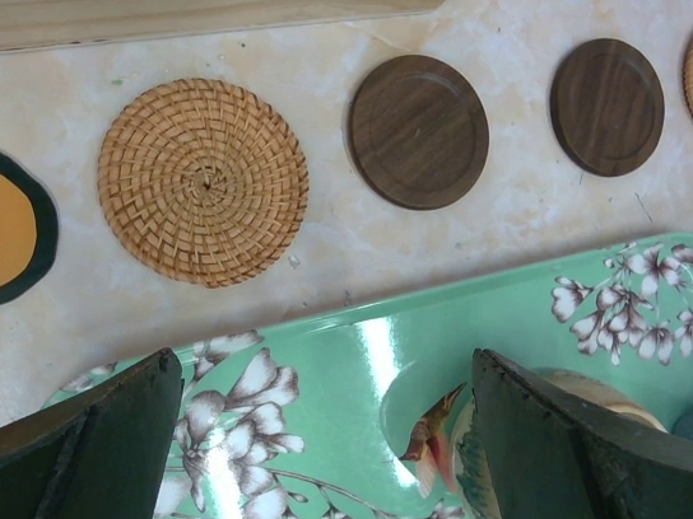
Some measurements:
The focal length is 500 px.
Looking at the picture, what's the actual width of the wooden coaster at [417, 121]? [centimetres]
8.8 cm

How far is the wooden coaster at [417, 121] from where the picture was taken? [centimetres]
28.9 cm

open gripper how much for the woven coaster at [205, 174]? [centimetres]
10.6 cm

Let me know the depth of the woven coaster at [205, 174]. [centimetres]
25.8 cm

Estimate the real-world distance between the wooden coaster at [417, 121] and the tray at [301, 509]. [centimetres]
23.2 cm

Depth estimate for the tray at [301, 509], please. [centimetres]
27.8 cm

